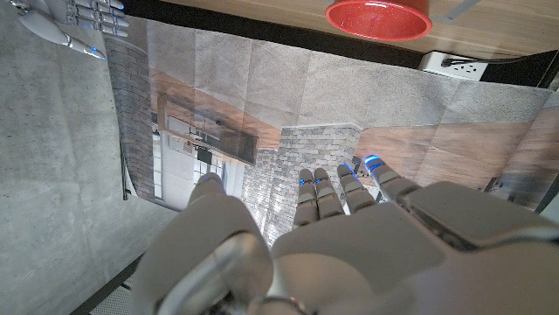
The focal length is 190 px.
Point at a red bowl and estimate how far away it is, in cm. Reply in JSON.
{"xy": [395, 20], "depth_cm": 34.5}
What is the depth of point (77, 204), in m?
0.99
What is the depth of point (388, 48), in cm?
60.6
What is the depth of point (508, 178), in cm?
60.8
